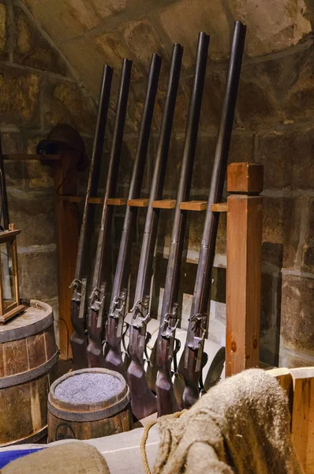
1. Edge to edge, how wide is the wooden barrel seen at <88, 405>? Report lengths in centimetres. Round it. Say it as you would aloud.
twenty-nine centimetres
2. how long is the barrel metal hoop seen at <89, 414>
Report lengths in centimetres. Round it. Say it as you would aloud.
twenty-six centimetres
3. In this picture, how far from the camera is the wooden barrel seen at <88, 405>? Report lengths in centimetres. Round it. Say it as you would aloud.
two hundred thirty-seven centimetres
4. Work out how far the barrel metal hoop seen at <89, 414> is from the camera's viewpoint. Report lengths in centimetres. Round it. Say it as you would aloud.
two hundred thirty-seven centimetres
